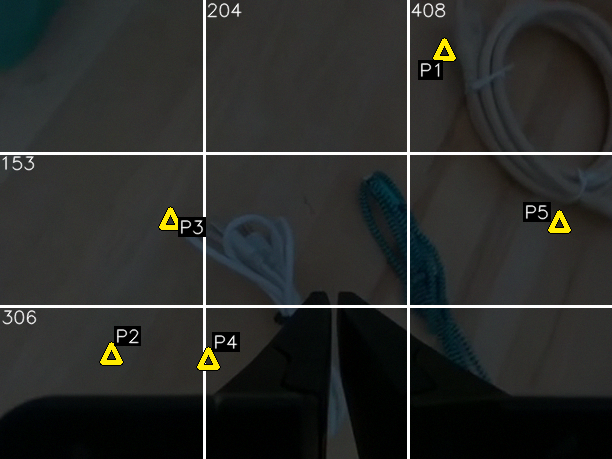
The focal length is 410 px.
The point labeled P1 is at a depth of 27 centimetres.
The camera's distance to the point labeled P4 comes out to 20 centimetres.
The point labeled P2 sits 19 centimetres from the camera.
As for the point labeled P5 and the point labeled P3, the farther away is the point labeled P5.
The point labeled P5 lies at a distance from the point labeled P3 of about 24 centimetres.
